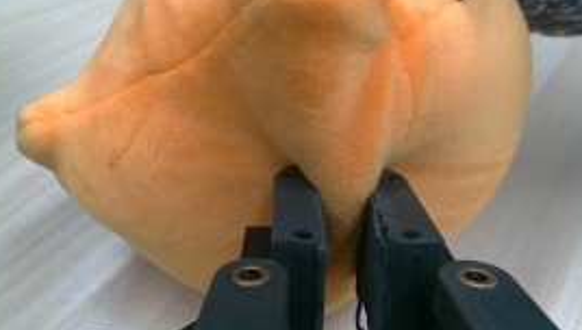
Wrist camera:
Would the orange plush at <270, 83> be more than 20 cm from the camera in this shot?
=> No.
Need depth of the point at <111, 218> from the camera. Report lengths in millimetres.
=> 115 mm.
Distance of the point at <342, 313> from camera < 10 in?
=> Yes.
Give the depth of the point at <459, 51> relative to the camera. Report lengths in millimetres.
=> 100 mm.
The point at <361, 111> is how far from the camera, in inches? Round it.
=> 4 in.
